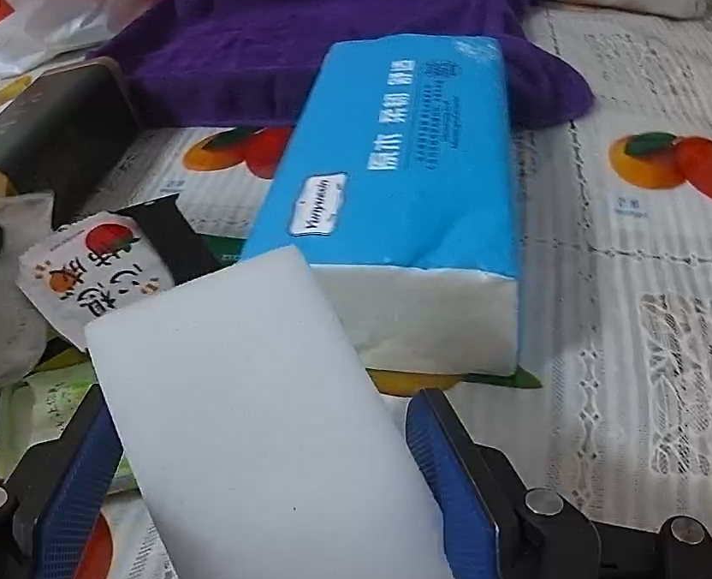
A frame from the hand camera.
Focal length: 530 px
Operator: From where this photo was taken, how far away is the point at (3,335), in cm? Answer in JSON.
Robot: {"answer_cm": 17.7}
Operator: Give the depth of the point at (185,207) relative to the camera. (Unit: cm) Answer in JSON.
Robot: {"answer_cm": 27.5}
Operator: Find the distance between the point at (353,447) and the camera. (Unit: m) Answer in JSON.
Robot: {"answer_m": 0.096}
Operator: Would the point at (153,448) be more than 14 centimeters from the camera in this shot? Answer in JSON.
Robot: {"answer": false}
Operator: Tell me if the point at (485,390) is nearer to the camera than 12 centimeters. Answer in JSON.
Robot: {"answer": false}
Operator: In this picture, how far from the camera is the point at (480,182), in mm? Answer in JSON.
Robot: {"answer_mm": 163}
